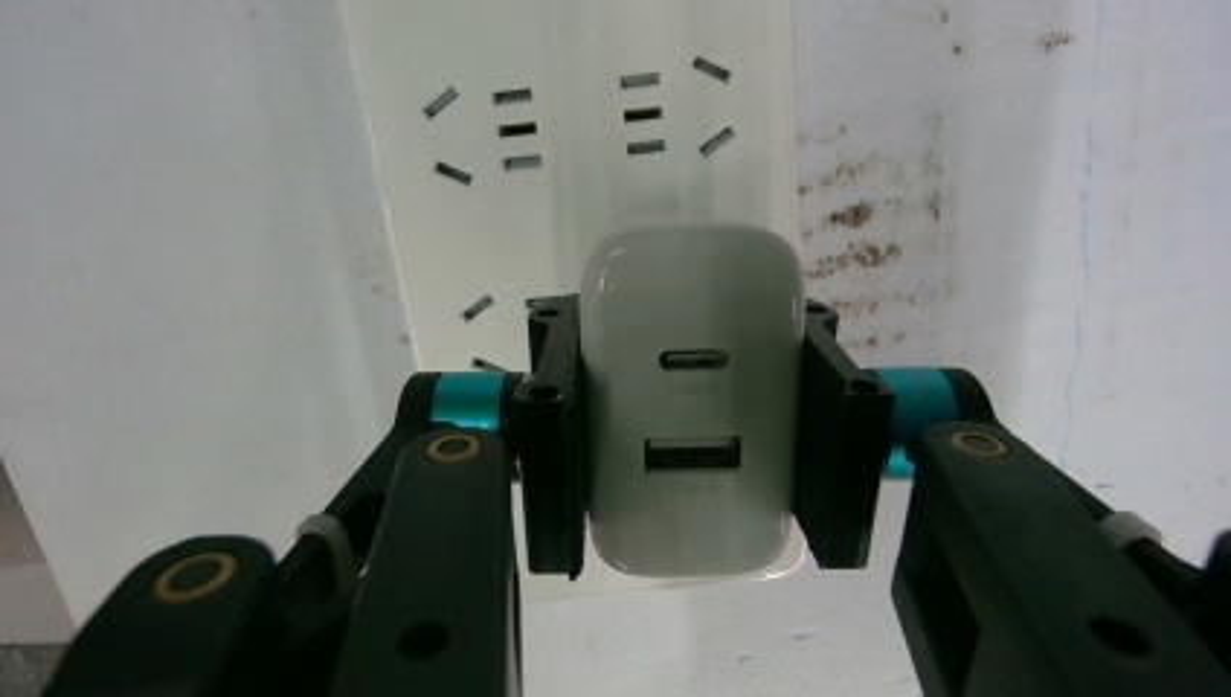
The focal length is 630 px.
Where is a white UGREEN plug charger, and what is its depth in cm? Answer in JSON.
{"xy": [695, 288], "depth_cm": 9.0}
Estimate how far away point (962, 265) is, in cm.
16.4
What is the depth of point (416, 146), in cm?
12.7
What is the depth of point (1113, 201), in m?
0.159
